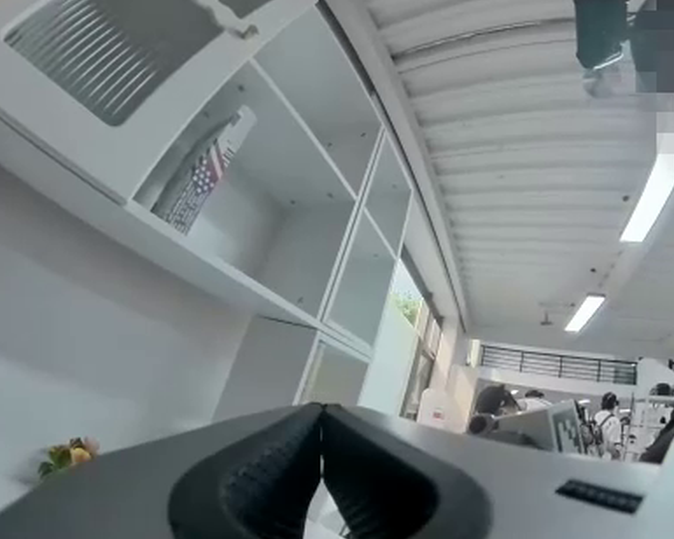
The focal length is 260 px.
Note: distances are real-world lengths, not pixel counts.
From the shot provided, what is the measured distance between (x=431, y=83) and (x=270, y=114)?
1.53m

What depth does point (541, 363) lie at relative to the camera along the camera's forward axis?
414.3 cm

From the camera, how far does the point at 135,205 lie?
245 millimetres

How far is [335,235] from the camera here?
611 mm

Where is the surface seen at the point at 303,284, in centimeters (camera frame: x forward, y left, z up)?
(58.3, 7.4, -3.3)

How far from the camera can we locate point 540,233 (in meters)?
2.31

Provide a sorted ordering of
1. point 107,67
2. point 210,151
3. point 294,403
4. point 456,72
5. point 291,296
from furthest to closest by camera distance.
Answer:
point 456,72 → point 291,296 → point 294,403 → point 210,151 → point 107,67

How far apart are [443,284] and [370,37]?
2860 mm

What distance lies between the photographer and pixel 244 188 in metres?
0.64

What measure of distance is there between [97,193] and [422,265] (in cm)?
309.8

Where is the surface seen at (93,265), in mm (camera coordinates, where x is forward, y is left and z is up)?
(389, 464, 12)

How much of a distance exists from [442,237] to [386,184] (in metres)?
1.82

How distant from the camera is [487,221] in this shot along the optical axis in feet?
8.04

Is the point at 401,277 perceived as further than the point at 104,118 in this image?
Yes

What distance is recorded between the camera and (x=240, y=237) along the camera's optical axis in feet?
2.10

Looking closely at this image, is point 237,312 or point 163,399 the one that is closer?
point 163,399

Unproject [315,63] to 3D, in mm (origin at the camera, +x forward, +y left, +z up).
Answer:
(610, 48, 555)

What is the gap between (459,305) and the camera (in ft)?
12.81

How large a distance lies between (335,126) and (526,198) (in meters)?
2.07

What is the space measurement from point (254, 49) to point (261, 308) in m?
0.47

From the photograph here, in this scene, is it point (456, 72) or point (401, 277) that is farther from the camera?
point (401, 277)

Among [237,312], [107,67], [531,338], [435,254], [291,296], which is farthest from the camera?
[531,338]

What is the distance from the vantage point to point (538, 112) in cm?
137.2
